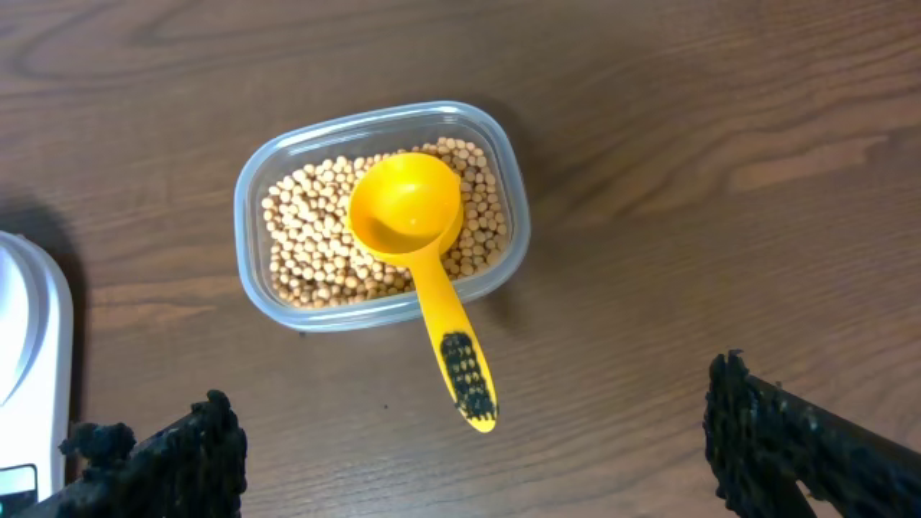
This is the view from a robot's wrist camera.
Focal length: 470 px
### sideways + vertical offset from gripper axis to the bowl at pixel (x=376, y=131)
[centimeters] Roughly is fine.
5 centimeters to the left and 2 centimeters up.

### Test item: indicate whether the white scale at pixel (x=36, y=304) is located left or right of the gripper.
Left.

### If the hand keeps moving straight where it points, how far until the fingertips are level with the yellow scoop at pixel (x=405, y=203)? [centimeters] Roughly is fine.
20 centimeters.

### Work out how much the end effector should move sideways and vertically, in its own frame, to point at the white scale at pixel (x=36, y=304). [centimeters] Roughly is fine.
27 centimeters to the left and 8 centimeters down.

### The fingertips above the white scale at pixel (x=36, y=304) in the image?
No.

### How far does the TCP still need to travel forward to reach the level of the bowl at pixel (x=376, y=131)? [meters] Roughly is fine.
0.21 meters.

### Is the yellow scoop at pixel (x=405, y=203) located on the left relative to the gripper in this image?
Yes.

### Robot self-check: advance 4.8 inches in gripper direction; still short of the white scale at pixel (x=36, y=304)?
Yes.

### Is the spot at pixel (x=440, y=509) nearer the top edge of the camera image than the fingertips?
No.

